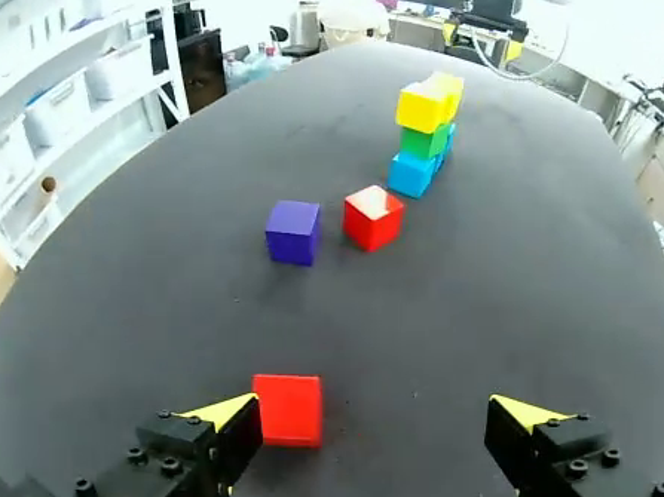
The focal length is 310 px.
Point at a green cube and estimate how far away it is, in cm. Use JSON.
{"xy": [425, 146], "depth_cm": 23.5}
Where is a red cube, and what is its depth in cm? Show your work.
Position in the image: (373, 211)
Endpoints: (345, 199), (397, 236)
Apparent size = √((397 − 345)² + (236 − 199)²) = 64 px
Actual size ≈ 4.6 cm
Depth = focal length × actual size / apparent size = 310 × 4.6 / 64 = 22.3 cm
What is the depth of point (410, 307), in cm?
19.8
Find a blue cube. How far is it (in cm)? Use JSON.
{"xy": [409, 178], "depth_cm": 25.1}
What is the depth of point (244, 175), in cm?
26.3
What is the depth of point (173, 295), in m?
0.183
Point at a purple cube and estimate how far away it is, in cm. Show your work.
Position in the image: (293, 220)
Endpoints: (288, 263), (296, 203)
Apparent size = √((296 − 288)² + (263 − 203)²) = 61 px
Actual size ≈ 4.1 cm
Depth = focal length × actual size / apparent size = 310 × 4.1 / 61 = 20.8 cm
